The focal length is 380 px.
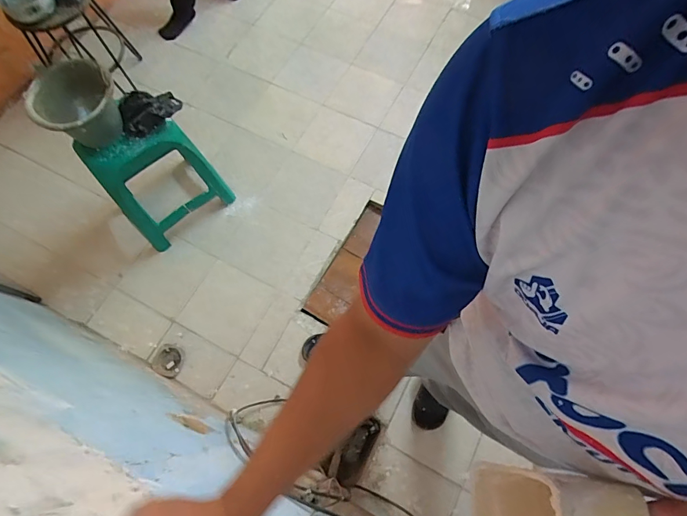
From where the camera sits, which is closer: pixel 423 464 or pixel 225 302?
pixel 423 464

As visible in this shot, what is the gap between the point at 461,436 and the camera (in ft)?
4.399

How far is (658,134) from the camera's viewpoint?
0.551 feet

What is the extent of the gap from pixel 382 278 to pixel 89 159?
139.5 cm

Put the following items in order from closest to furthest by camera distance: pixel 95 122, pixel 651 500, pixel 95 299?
pixel 651 500
pixel 95 122
pixel 95 299

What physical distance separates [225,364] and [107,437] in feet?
2.624

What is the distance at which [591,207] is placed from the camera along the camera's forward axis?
0.196 meters

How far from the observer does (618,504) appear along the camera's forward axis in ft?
1.199

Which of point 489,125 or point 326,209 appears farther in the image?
point 326,209

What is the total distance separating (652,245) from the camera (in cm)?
18.3

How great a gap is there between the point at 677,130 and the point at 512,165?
6.7cm

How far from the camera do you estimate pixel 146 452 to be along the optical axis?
0.715 meters

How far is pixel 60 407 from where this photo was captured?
0.711 meters

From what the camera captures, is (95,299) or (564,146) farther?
(95,299)

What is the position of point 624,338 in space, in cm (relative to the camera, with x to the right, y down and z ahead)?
(16.0, 4.6, 21.9)

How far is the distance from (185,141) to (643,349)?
4.845 feet

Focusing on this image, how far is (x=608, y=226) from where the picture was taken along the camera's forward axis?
0.194 m

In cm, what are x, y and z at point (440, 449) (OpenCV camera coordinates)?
(33.8, 66.4, 132.8)

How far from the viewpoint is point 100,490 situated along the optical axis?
52.0 cm

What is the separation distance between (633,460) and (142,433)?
0.832m

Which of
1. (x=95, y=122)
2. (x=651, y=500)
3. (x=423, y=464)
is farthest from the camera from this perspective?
(x=423, y=464)

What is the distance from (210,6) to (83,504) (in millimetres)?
2748

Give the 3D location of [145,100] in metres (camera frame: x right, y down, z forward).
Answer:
(-0.687, -0.544, 1.339)
